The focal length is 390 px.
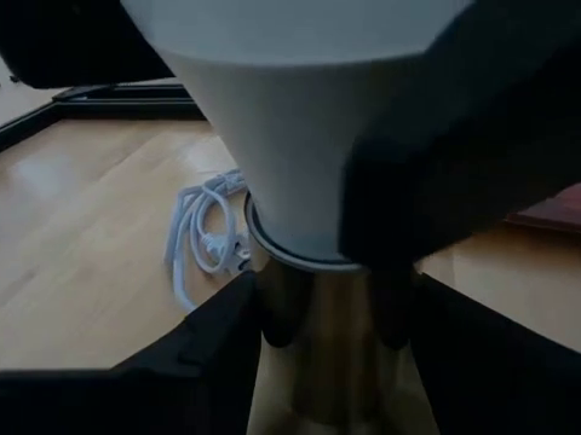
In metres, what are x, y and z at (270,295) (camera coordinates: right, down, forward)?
(-0.004, 0.017, 0.084)

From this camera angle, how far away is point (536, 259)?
220 millimetres

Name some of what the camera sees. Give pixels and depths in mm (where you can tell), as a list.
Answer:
- shiny metal socket collar (318, 319): 79 mm
- coiled white cable (203, 236)

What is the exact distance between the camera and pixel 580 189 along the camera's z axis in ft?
0.769

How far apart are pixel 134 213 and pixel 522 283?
267 mm

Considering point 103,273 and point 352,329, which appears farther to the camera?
point 103,273

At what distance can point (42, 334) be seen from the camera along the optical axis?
213 mm

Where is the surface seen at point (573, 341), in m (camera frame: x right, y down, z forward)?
(0.130, 0.057, 0.176)

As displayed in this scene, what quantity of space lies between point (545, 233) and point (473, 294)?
75 mm

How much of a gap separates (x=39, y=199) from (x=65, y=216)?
0.050 meters

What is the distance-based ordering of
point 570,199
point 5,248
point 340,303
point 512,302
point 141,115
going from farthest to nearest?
1. point 141,115
2. point 5,248
3. point 570,199
4. point 512,302
5. point 340,303

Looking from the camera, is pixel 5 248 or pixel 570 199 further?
pixel 5 248

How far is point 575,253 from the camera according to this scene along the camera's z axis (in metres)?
0.222

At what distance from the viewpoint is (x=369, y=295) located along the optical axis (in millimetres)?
74

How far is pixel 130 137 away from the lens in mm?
439

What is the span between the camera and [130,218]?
30.1cm

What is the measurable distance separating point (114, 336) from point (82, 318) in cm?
2.8

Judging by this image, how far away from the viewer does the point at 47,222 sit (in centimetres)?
30.7
